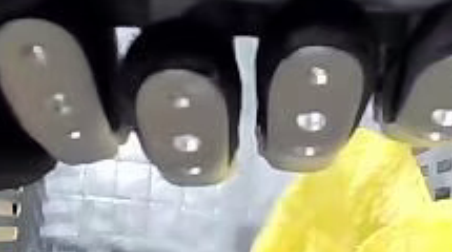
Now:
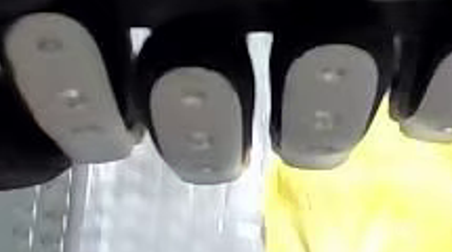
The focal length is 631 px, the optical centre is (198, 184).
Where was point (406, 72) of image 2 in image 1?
on the gripper
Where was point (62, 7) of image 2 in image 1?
on the gripper
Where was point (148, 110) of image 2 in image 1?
on the gripper
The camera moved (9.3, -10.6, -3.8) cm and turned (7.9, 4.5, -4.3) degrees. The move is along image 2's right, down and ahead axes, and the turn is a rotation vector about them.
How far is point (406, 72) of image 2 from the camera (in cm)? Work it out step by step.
Same point in image 1: it moves with the camera, so can't triangulate
Depth by eye: about 8.7 cm
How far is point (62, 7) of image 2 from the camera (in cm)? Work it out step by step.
Same point in image 1: it moves with the camera, so can't triangulate
Depth by eye: about 7.4 cm
